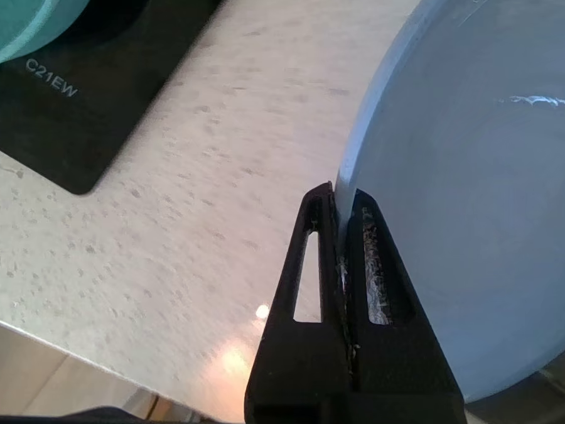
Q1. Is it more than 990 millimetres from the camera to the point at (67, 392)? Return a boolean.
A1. True

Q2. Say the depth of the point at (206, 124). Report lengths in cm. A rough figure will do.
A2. 21 centimetres from the camera.

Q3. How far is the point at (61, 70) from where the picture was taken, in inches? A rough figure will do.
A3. Maybe 7 inches.

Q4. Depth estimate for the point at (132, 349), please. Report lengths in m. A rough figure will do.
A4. The depth is 0.26 metres.

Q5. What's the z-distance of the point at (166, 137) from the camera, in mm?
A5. Roughly 211 millimetres from the viewpoint.

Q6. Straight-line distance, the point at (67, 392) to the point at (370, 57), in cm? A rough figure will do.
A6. Straight line: 159 centimetres.

